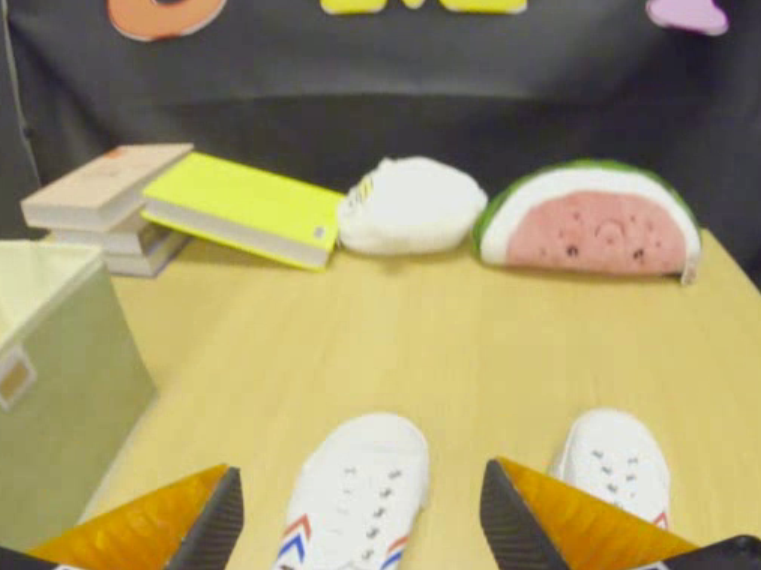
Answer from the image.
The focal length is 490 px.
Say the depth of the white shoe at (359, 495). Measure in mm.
~255mm.
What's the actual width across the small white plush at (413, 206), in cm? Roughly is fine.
~19cm.
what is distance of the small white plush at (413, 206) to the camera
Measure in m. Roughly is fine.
~0.59m.
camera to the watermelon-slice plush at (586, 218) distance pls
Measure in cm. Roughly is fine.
~53cm.
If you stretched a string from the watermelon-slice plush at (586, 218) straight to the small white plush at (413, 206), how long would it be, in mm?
~211mm.
